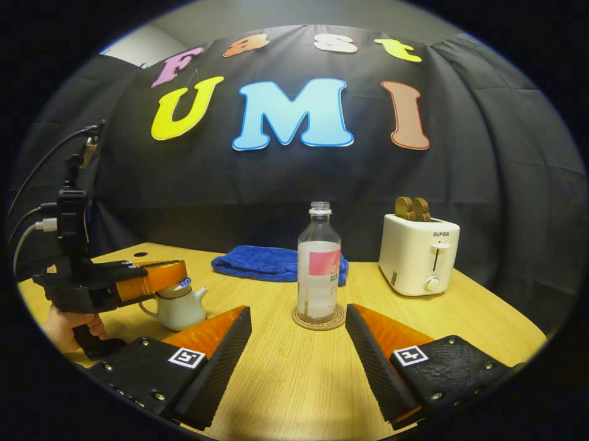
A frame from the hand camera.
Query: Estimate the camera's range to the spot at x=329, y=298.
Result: About 24.2 cm.
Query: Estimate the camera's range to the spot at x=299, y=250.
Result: About 24.4 cm.
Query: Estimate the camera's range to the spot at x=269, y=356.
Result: About 18.0 cm.
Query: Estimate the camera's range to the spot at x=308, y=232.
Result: About 24.1 cm.
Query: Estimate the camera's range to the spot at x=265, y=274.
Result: About 41.2 cm.
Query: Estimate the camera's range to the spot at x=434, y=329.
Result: About 18.9 cm.
